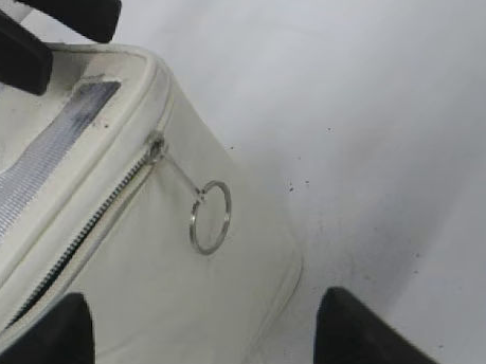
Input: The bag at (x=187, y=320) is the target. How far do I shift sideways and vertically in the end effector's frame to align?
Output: It's 0.6cm to the left and 6.9cm down.
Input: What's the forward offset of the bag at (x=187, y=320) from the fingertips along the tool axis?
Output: I'd say 10.5cm.
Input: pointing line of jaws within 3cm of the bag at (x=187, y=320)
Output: Nope
